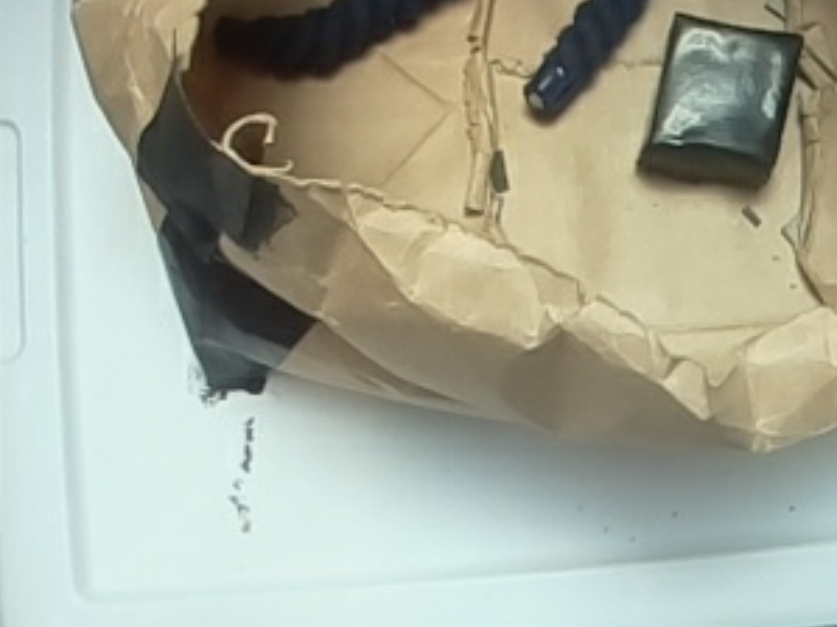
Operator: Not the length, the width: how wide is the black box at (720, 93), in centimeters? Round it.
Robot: 4 centimeters
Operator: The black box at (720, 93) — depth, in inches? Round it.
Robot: Somewhere near 11 inches.
